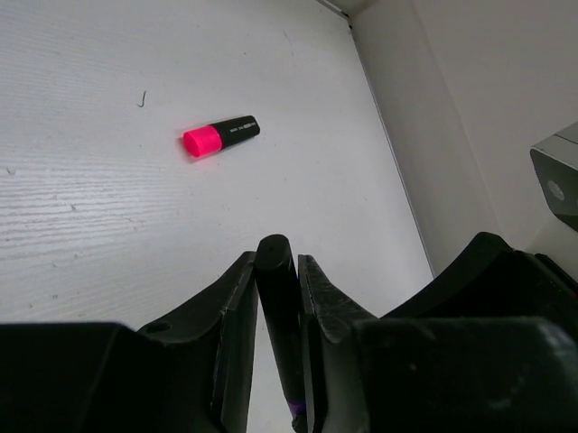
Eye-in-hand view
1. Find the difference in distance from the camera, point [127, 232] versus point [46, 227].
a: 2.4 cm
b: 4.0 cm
b
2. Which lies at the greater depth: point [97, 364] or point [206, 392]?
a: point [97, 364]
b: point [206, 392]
b
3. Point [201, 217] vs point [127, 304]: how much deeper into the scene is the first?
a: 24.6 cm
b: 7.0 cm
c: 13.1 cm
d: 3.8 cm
b
